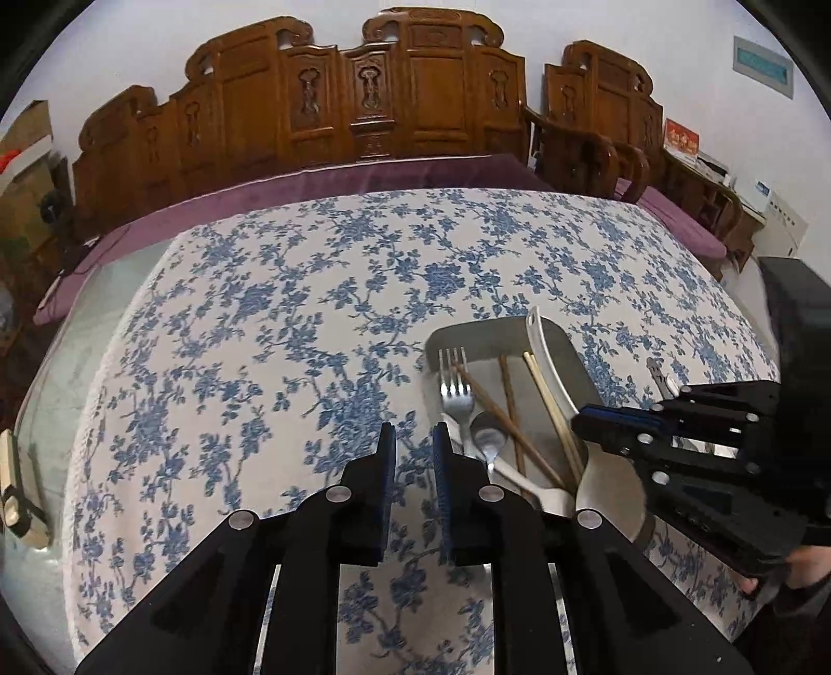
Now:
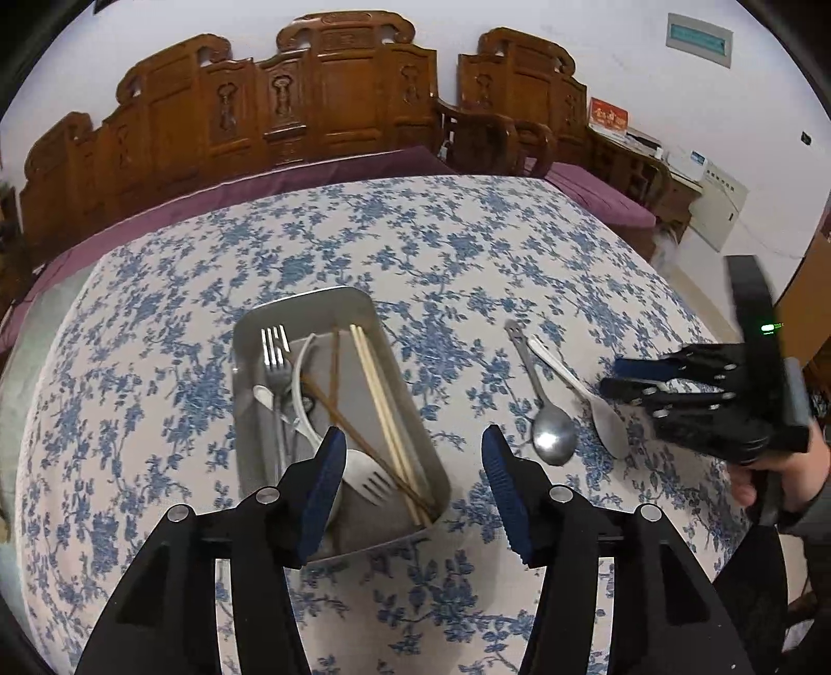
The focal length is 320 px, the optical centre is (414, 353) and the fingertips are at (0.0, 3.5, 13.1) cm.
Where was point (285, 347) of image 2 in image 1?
[466, 372]
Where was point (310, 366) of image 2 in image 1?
[488, 394]
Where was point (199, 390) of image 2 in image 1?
[353, 411]
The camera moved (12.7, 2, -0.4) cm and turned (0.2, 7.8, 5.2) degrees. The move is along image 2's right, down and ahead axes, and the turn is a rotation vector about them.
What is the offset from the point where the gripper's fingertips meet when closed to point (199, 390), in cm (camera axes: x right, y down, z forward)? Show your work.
Same point in image 1: (353, 411)
Lens distortion: too large to triangulate
Depth ≈ 25.9 cm
Right of the camera ≈ -21.0 cm
Down from the camera ≈ 3.6 cm
From the fingertips = (right, down, depth) - fingertips = (-21.0, 3.6, 25.9) - (0.0, 3.5, 13.1) = (-21.0, 0.1, 12.8) cm
If I closed now, would that point be between the fingertips? no
